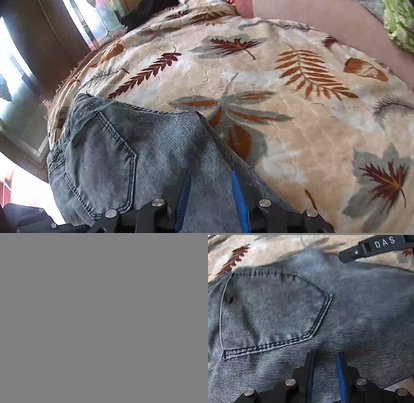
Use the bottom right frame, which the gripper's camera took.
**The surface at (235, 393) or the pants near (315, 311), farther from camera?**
the pants near (315, 311)

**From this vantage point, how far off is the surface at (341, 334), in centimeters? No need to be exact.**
14 cm

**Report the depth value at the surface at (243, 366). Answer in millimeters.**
118 mm

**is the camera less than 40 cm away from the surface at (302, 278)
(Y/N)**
Y

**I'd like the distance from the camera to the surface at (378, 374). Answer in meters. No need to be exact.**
0.12 m

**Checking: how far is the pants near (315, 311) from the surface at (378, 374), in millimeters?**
98 mm

